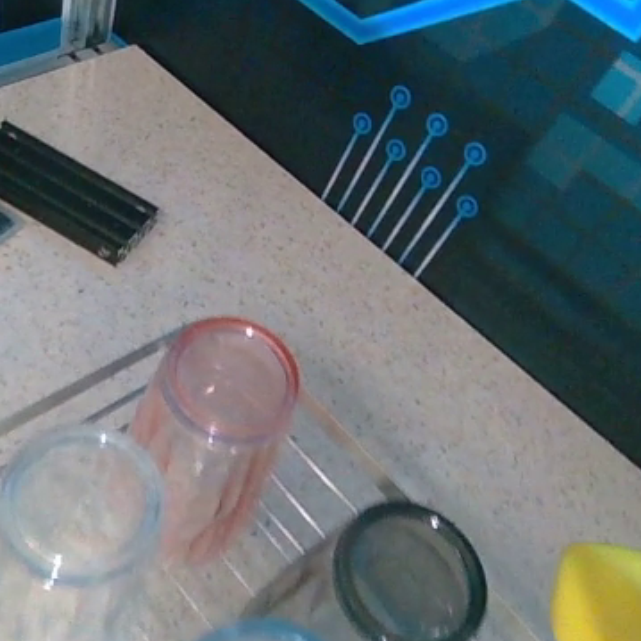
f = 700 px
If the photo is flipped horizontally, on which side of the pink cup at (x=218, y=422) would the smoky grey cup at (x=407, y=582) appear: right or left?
left
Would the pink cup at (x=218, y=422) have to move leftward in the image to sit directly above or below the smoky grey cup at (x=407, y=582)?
no
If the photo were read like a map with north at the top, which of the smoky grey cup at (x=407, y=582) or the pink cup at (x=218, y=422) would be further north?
the pink cup
